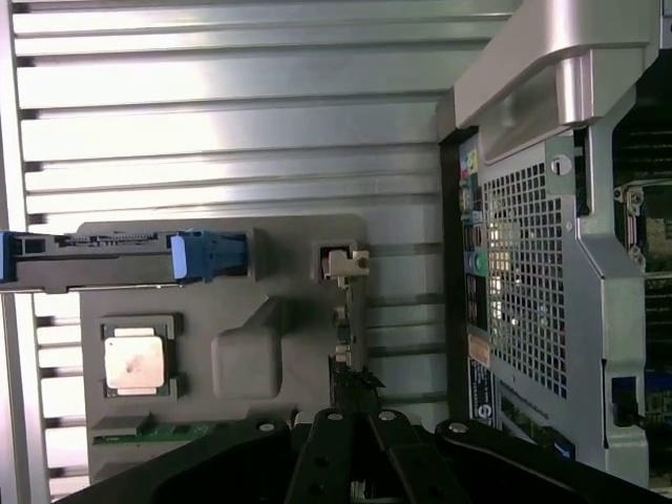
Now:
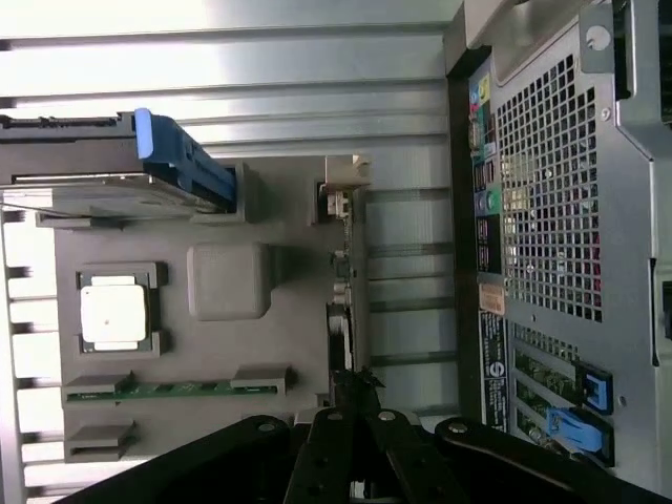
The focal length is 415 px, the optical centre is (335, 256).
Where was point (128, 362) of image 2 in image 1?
[148, 405]
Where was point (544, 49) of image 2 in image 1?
[522, 149]
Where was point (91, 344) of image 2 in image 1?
[114, 390]
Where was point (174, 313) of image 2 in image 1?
[190, 359]
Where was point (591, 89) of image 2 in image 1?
[558, 200]
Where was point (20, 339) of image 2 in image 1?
[48, 383]
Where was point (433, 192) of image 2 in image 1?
[426, 247]
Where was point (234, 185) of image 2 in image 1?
[245, 250]
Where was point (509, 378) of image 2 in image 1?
[496, 419]
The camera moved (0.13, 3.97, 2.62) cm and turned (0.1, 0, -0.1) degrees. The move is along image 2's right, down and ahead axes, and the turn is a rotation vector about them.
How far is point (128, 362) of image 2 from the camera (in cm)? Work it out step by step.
Same point in image 1: (148, 405)
Lens distortion: small
Corrected for the turn = (148, 405) rotated by (-0.1, 0, 0.1) degrees = (148, 405)
Disparity in y = 405 − 362 = 43 px
Pixels from centre = 405 − 256 = 149 px
Depth = (focal length × move down − pixels from centre × move ahead) ÷ disparity = (415 × 3.97 − 149 × 2.62) ÷ 43 = (1647.55 − 390.38) ÷ 43 = 1257.17 ÷ 43 = 29.2 cm
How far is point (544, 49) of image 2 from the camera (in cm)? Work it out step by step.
Same point in image 1: (522, 149)
Lens distortion: small
Corrected for the turn = (522, 149) rotated by (-0.1, 0, 0.1) degrees = (522, 150)
Disparity in y = 150 − 49 = 101 px
Pixels from centre = 150 − 256 = -106 px
Depth = (focal length × move down − pixels from centre × move ahead) ÷ disparity = (415 × 3.97 − (-106) × 2.62) ÷ 101 = (1647.55 − (-277.72)) ÷ 101 = 1925.27 ÷ 101 = 19.1 cm
